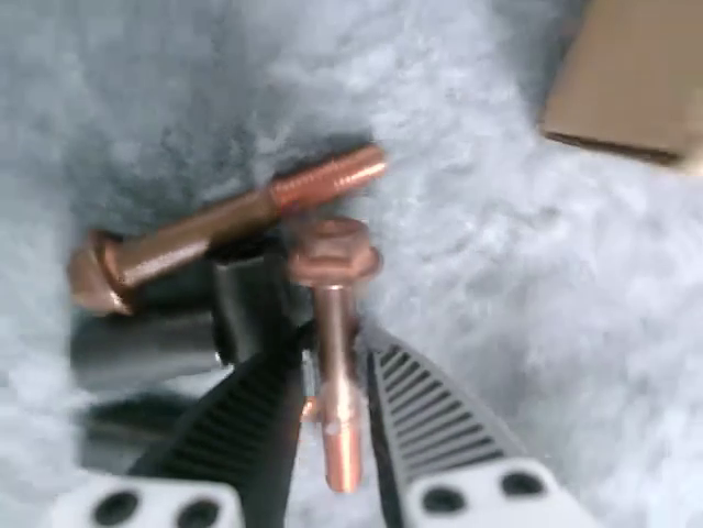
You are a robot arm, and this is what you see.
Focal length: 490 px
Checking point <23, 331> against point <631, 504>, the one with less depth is point <23, 331>.
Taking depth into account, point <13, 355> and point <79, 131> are 2.4 inches apart.
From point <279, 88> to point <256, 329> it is 2.2 inches.
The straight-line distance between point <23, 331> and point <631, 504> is 7.2 inches.
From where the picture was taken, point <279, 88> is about 4.4 inches away.
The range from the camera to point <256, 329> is 4.6 inches.
